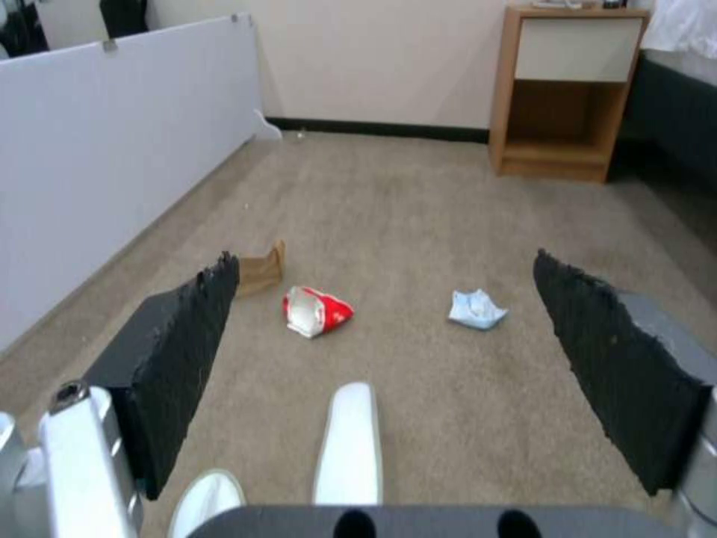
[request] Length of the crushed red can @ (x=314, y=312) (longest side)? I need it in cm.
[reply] Around 13.5cm, longest side.
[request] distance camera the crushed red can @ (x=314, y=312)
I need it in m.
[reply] The crushed red can @ (x=314, y=312) sits about 0.807m away.
